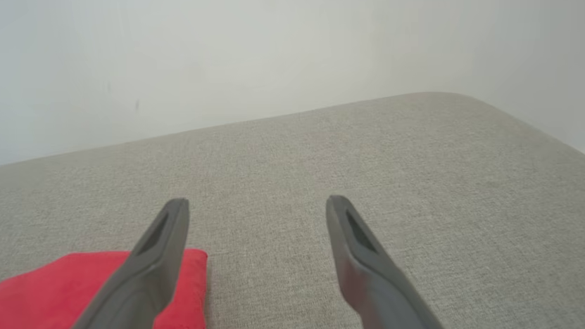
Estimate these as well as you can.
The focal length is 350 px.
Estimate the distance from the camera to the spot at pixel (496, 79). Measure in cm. 68.0cm
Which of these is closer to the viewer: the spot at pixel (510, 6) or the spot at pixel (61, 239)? the spot at pixel (61, 239)
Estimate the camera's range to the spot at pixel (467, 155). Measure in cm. 32.6cm
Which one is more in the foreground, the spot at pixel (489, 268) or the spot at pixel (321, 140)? the spot at pixel (489, 268)
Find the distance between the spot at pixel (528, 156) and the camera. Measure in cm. 32.5cm
